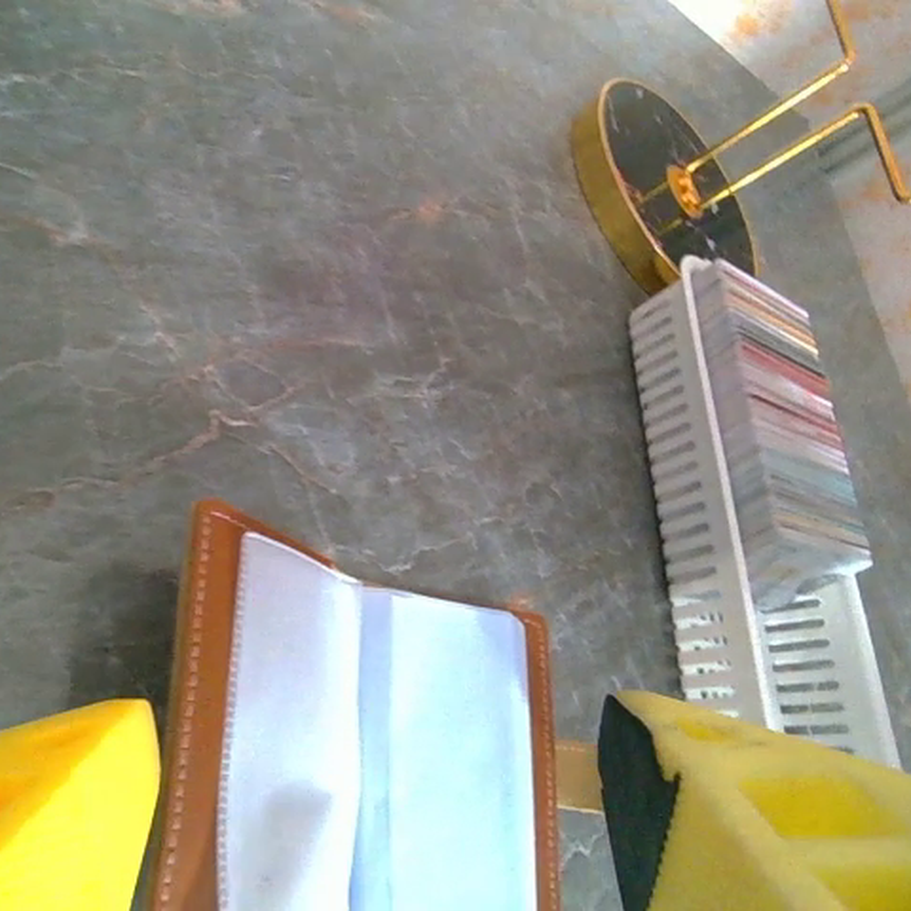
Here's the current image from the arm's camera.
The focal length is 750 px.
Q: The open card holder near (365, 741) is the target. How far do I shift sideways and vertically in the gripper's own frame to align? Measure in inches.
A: It's 0.1 in to the left and 3.5 in down.
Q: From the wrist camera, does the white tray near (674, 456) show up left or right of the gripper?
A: Right, that's it.
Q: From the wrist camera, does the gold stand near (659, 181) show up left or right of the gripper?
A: Right, that's it.
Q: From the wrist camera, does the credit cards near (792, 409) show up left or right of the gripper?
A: Right, that's it.
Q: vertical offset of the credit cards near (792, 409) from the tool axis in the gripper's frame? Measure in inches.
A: The up/down offset of the credit cards near (792, 409) from the tool axis, in gripper coordinates, is 2.2 in down.
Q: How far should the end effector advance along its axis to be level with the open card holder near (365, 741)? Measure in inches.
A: 3.2 in along the approach axis.
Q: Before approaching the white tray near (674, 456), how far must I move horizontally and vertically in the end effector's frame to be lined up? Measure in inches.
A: The alignment correction needed for the white tray near (674, 456) in the gripper's own frame is 5.4 in to the right and 3.0 in down.
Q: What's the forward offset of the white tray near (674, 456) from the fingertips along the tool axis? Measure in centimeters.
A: Something like 24.0 cm.
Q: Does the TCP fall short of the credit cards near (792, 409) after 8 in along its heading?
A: Yes.
